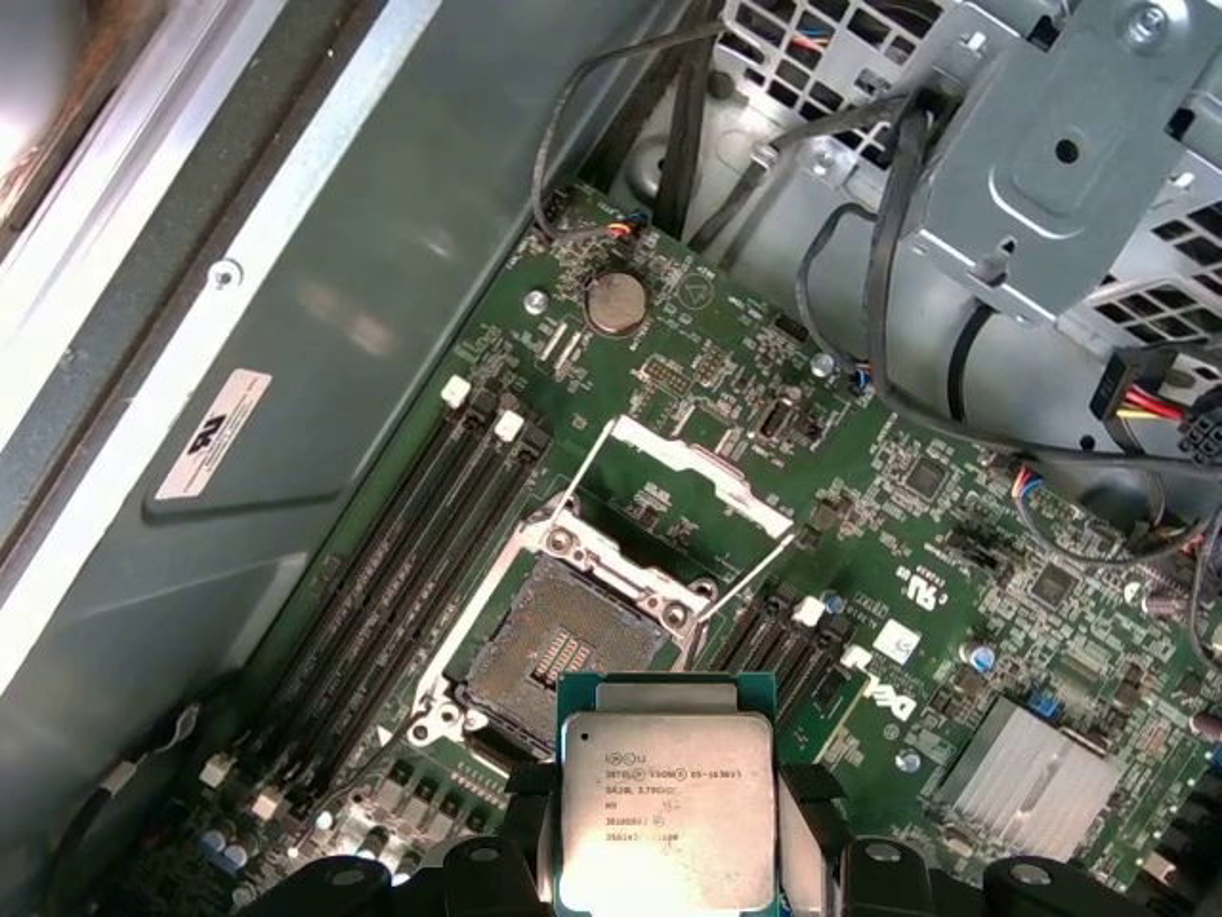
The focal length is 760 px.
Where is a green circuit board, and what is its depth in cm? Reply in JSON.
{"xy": [900, 575], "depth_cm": 26.1}
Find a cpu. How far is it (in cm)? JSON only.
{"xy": [665, 812], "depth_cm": 14.3}
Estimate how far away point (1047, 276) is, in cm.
17.9
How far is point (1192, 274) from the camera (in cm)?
21.7
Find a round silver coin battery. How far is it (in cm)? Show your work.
Position in the image: (615, 302)
Edge pixels: (615, 272), (615, 335)
Apparent size = 335 - 272 = 63 px
Actual size ~ 2.1 cm
Depth = focal length * actual size / apparent size = 760 * 2.1 / 63 = 25.3 cm
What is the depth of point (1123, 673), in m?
0.262
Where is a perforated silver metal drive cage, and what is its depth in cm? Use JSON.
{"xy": [1070, 151], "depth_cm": 17.8}
